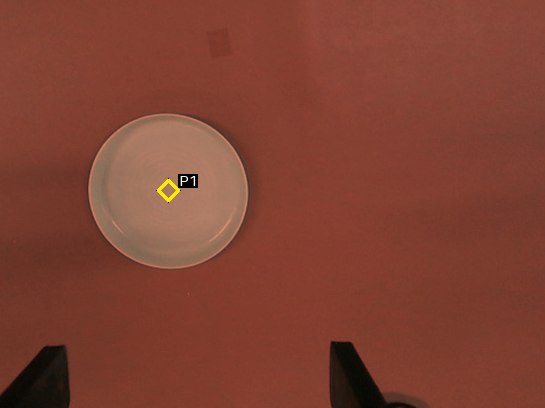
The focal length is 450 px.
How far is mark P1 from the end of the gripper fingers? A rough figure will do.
37 centimeters
